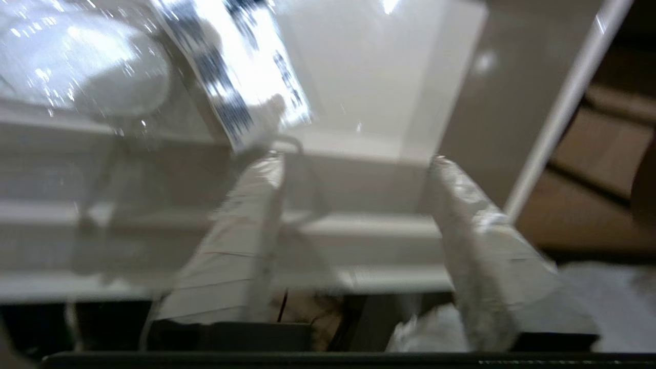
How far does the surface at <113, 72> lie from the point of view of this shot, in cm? approximately 30.1 centimetres
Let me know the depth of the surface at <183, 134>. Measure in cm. approximately 36.0 centimetres
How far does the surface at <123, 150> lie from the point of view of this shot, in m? approximately 0.348 metres
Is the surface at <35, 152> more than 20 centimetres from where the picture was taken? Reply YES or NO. YES
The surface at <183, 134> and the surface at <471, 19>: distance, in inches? approximately 14.2 inches
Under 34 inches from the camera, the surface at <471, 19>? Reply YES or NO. YES
